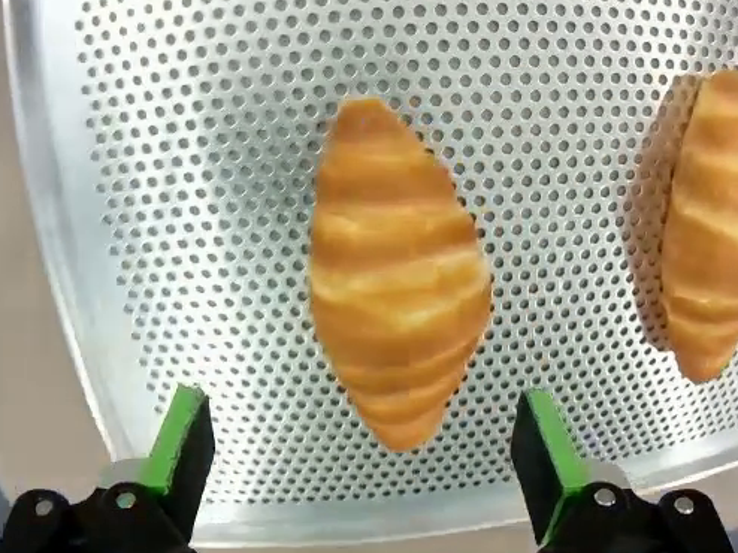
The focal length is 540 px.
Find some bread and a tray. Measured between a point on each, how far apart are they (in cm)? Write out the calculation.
Bread: pixel (399, 274), depth ≈ 18.0 cm
Tray: pixel (184, 103), depth ≈ 20.0 cm
Offset across the image ≈ 10.5 cm
Depth offset = 20.0 - 18.0 = 2.0 cm
Straight-line distance = √(offset across the image² + depth offset²) = √(10.5² + 2.0²) = 10.7 cm
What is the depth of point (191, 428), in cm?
11.7
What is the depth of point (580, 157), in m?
0.211
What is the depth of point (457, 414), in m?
0.252
